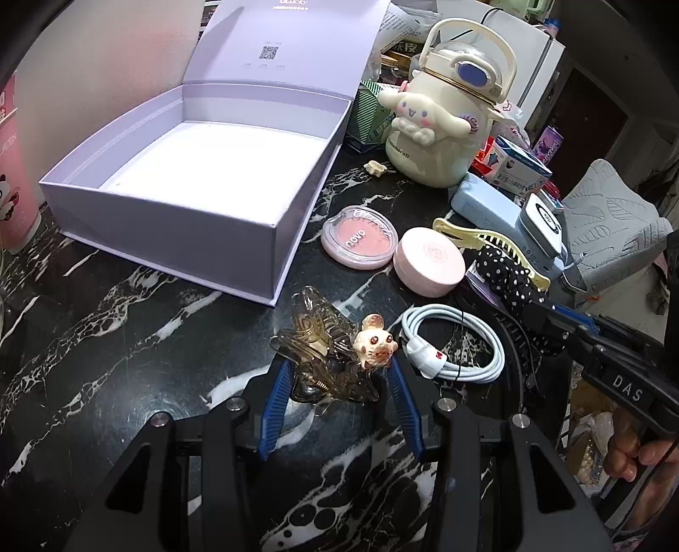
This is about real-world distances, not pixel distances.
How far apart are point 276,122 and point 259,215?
160mm

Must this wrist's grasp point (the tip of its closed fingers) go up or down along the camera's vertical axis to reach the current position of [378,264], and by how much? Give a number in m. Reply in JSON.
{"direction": "up", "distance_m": 0.050}

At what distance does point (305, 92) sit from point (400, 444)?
12.50 inches

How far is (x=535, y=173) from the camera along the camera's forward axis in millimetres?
299

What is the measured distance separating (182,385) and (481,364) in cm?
18.1

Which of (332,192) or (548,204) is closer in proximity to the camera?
(332,192)

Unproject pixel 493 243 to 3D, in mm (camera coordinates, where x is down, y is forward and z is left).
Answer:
(-35, 177, -122)

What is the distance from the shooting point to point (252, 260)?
0.115 m

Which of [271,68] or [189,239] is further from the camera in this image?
[271,68]

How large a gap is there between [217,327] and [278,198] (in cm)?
11.2

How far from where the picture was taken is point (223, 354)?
0.122 meters

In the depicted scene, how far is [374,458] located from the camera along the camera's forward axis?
0.356 ft

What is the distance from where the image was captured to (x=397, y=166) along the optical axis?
249 mm

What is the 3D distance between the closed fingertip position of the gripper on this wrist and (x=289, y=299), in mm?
43

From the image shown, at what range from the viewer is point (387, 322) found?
0.508ft

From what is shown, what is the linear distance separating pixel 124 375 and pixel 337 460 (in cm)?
12.0

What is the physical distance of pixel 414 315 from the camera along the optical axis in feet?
0.493

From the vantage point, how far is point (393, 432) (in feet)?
0.387

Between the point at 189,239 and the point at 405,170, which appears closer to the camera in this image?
the point at 189,239

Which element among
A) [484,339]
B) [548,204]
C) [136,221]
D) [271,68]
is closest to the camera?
[136,221]

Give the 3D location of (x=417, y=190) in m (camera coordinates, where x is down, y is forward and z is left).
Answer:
(-0.101, 0.251, -0.083)

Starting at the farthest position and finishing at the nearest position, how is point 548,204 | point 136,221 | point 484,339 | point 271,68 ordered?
1. point 548,204
2. point 271,68
3. point 484,339
4. point 136,221

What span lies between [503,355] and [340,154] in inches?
9.68

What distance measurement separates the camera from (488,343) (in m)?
0.162

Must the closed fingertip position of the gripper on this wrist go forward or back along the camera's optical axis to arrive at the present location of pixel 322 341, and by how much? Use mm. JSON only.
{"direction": "back", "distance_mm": 19}

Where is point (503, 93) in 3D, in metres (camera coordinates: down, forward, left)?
(-0.190, 0.163, -0.162)

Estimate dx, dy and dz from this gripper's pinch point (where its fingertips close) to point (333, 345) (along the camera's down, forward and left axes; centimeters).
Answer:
(-1.0, -2.0, 0.2)
